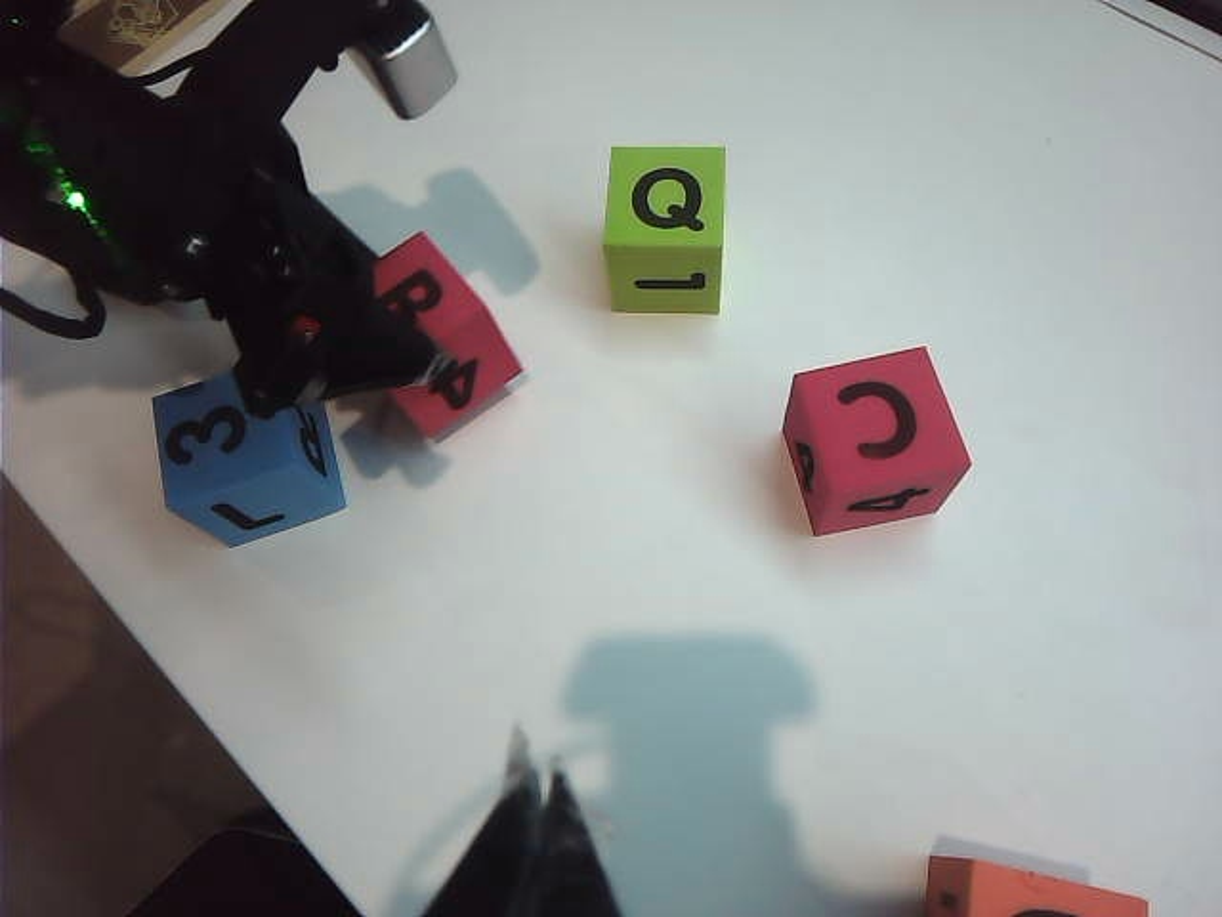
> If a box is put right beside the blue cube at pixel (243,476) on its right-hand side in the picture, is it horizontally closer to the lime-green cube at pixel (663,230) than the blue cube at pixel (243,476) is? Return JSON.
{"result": "yes"}
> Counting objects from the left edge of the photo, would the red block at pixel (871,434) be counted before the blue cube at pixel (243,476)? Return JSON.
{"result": "no"}
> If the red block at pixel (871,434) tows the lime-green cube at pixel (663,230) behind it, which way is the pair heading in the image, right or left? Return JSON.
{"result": "right"}
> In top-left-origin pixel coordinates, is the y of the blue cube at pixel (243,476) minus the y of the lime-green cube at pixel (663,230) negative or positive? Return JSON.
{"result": "positive"}
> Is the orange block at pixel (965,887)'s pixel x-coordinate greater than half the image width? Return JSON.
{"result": "yes"}
